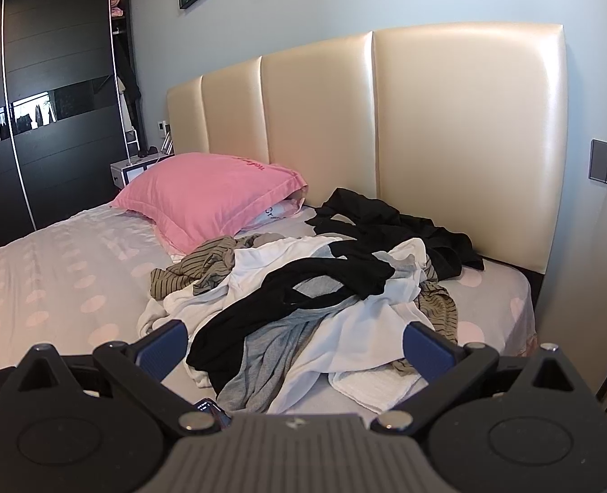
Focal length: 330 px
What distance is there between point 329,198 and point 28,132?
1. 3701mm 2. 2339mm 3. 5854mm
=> 2. 2339mm
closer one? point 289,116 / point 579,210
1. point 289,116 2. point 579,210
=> 2. point 579,210
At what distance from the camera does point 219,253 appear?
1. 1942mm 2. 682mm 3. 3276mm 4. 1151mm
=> 2. 682mm
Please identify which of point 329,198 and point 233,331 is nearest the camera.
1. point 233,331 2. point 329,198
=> 1. point 233,331
